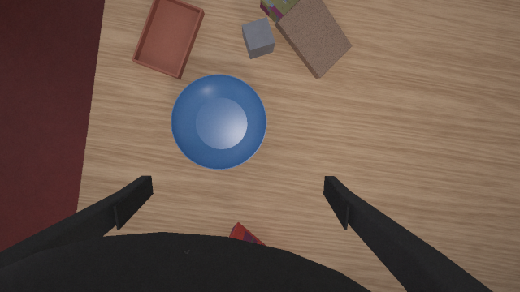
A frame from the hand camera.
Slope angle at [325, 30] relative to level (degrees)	18
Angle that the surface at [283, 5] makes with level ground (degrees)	0
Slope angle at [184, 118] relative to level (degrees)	38
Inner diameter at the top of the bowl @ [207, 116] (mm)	145
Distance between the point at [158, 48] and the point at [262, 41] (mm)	174
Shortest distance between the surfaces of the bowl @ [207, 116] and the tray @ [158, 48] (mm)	34
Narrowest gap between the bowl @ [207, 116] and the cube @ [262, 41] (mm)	46
